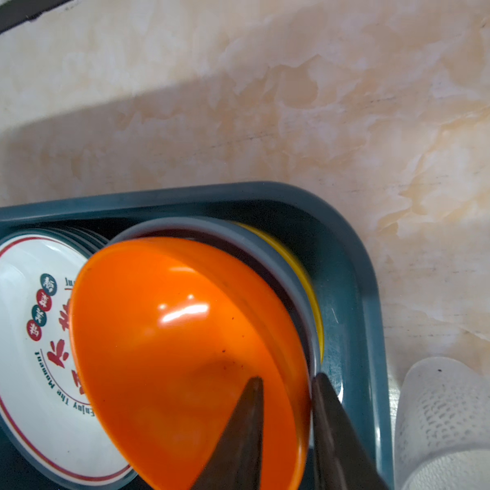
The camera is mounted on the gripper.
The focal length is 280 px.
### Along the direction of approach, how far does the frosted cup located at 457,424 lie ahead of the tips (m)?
0.008

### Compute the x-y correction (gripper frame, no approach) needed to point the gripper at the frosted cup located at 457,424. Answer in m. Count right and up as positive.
[0.074, -0.033]

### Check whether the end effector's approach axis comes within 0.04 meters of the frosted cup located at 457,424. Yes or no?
No.

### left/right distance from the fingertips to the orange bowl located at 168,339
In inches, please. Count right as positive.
-2.1

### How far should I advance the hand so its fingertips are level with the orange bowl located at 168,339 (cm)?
3.2

